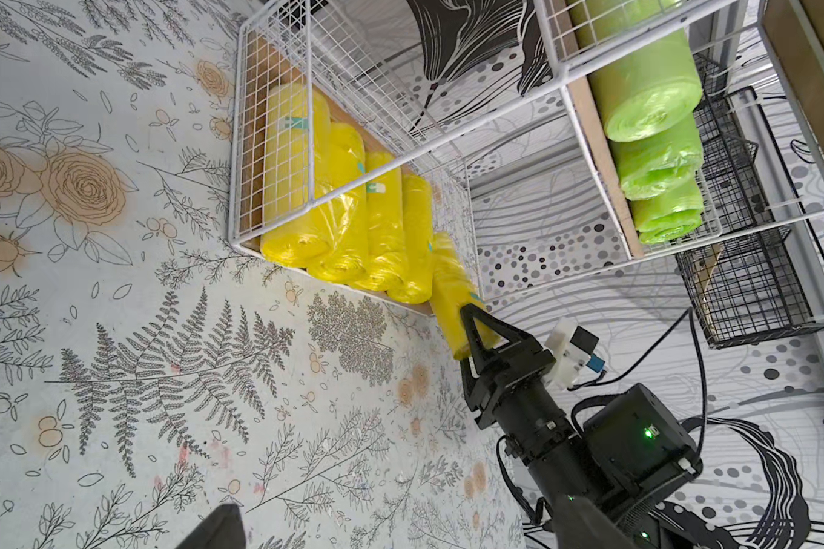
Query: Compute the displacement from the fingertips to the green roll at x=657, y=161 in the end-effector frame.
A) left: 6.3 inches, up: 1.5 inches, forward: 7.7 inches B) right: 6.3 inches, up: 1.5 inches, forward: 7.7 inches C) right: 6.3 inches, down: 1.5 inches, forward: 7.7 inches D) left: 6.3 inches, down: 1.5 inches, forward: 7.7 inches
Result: B)
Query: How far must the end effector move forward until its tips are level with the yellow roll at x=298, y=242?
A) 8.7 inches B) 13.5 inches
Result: A)
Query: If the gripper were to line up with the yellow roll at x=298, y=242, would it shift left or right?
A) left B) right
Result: A)
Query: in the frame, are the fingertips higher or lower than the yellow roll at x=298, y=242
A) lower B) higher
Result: A)
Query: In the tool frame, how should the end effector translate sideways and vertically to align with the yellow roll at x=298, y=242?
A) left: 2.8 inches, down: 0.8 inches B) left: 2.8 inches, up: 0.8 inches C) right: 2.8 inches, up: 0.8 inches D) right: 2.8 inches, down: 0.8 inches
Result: A)
